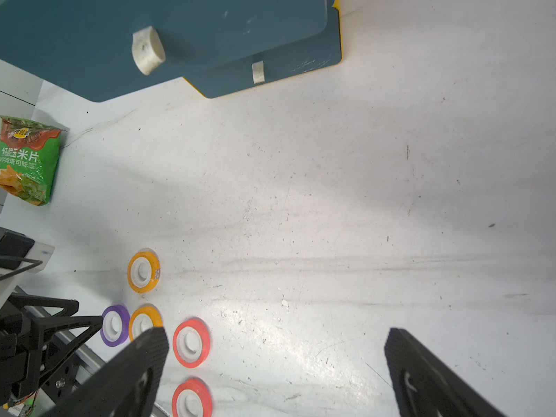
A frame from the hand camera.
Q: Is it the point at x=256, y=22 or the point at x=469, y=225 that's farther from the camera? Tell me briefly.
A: The point at x=469, y=225 is the farther one.
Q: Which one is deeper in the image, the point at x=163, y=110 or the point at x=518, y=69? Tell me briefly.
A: That's the point at x=163, y=110.
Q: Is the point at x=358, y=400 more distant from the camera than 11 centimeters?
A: yep
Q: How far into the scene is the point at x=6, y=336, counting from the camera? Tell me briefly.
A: 21.2 centimeters.
